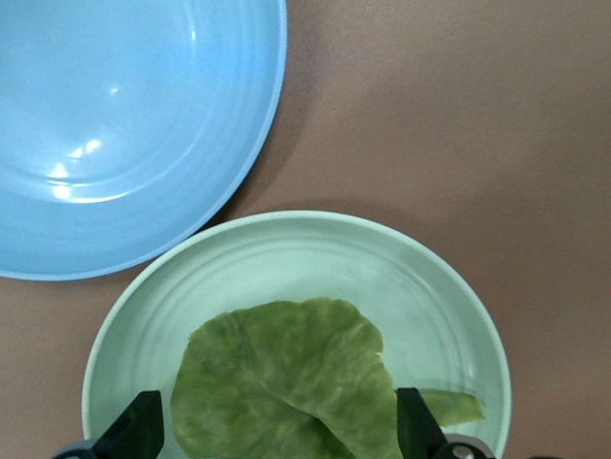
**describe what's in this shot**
A blue plate with nothing visible on it and a light green plate holding a green leaf sit on a brown surface, with two dark gripper fingers at the bottom edge.

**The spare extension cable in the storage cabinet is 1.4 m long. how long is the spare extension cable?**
The spare extension cable is 1.4 m long.

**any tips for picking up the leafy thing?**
Pinch it gently near a thick fold and lift slowly so it doesn't tear or slip.

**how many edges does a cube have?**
A cube has 12 edges.

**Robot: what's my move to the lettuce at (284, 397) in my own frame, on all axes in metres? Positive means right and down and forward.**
(0.000, 0.011, 0.019)

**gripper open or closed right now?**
Open, fingers spread apart.

